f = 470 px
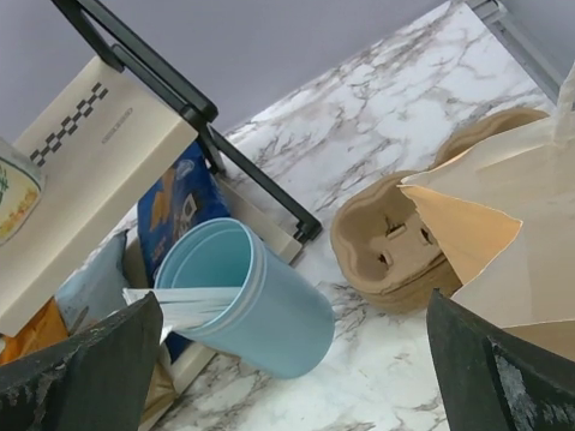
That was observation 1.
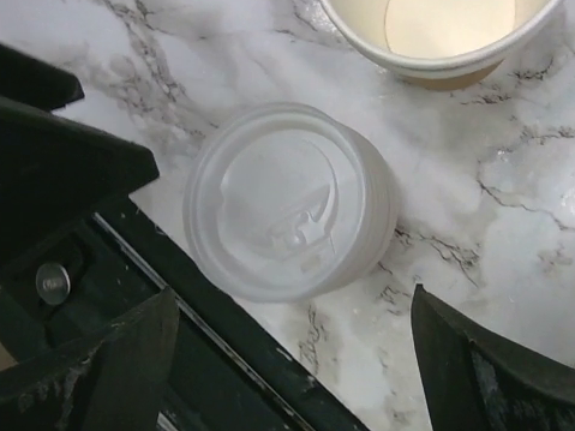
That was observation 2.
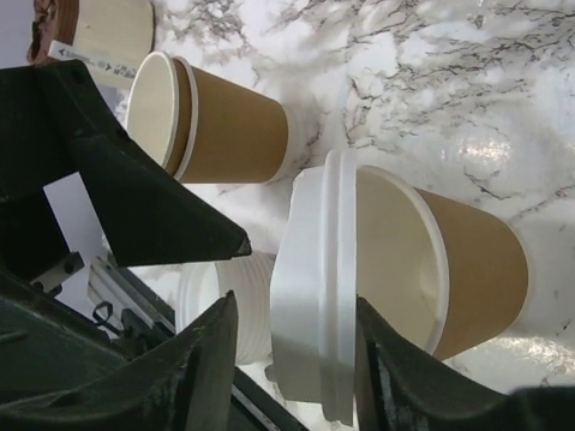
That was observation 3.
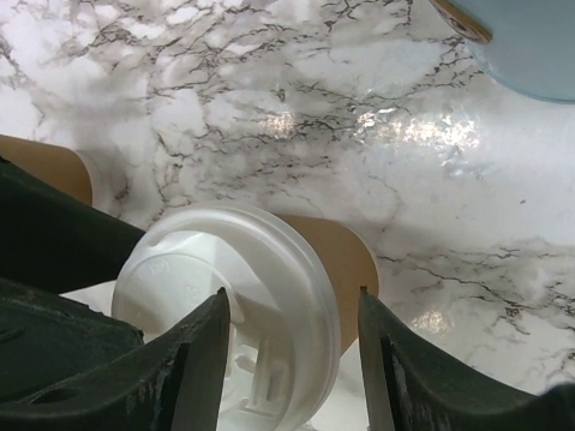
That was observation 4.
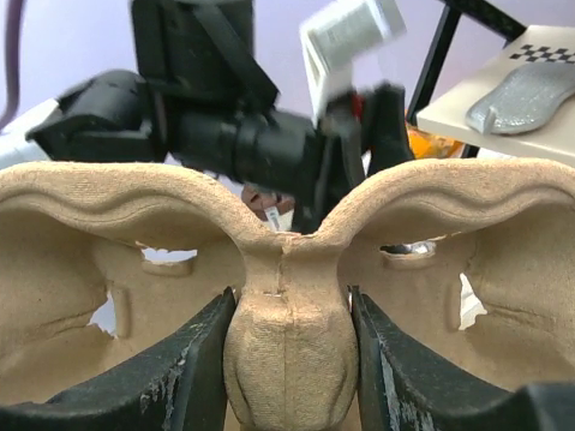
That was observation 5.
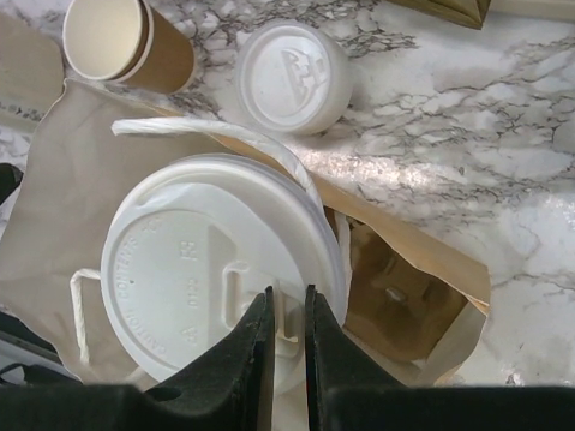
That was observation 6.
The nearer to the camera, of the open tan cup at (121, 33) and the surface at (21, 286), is the surface at (21, 286).
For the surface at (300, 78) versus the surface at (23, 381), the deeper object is the surface at (23, 381).
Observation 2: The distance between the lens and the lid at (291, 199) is 230 mm.
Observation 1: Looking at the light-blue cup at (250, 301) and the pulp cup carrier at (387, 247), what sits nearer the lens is the light-blue cup.
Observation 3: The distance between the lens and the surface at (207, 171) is 322 mm.
